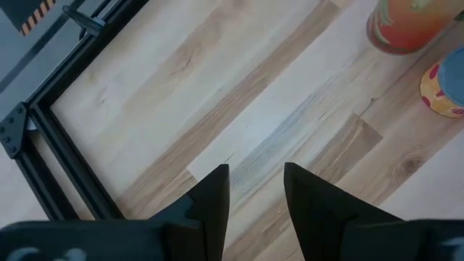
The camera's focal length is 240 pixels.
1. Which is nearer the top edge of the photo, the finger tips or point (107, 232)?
The finger tips.
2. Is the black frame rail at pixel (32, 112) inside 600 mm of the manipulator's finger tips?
Yes.
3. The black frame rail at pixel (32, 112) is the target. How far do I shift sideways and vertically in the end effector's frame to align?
Left: 310 mm; down: 33 mm.
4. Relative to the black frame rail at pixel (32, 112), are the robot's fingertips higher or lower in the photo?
Lower.
